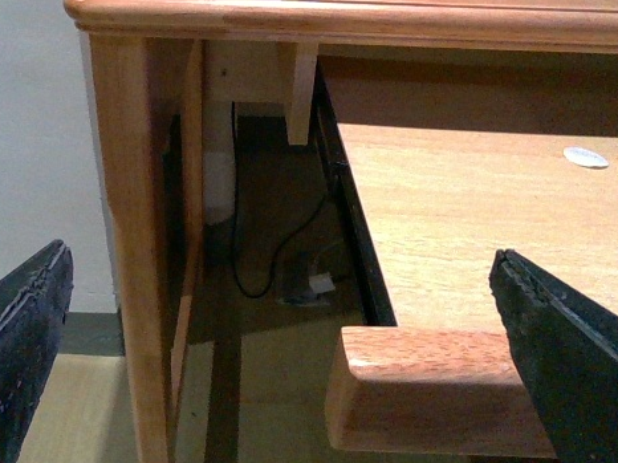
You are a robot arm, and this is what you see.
left/right shift for the small white round disc @ (577, 155) = Right 0.208 meters
forward distance from fingertips along the gripper's axis to the small white round disc @ (577, 155) = 0.208 meters
